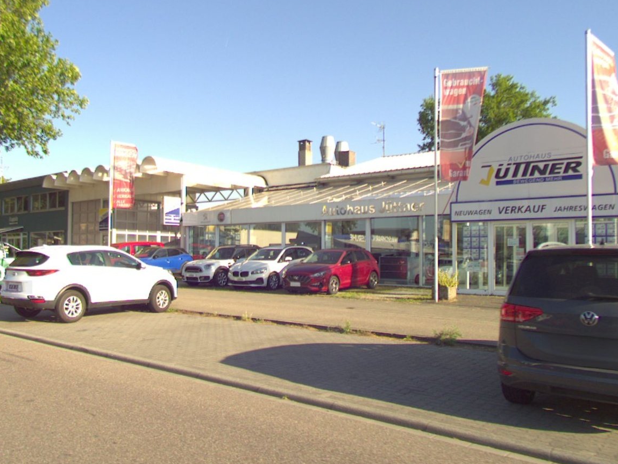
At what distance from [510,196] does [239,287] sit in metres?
9.13

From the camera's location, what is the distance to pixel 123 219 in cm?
3819

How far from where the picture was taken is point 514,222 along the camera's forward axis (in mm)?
15889

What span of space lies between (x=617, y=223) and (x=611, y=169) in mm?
2880

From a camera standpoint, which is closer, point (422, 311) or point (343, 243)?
point (422, 311)

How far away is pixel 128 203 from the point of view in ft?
79.6

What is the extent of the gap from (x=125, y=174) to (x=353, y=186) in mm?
11754

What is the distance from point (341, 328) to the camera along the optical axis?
11276mm

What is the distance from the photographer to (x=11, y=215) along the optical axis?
4080 cm

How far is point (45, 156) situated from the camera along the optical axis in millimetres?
24362

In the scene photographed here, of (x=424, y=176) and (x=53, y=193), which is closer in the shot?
(x=424, y=176)

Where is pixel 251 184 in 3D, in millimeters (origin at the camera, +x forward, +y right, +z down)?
(32427, -3544, -2773)

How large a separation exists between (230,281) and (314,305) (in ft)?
15.5

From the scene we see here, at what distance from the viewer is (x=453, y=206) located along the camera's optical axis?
16.9 metres

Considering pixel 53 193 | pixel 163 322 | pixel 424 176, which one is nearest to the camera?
pixel 163 322

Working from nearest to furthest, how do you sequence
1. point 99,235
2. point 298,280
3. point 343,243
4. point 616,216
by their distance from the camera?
point 616,216 → point 298,280 → point 343,243 → point 99,235

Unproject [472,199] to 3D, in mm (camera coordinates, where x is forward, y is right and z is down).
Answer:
(16729, 4817, -937)

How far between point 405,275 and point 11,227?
30.7 m

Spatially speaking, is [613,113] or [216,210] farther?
[216,210]

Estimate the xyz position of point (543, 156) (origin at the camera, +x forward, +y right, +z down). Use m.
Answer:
(15.67, 6.40, -2.02)

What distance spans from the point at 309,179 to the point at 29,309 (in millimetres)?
22428

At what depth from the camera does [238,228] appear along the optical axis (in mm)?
25582

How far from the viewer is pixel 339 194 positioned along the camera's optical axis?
26.9m
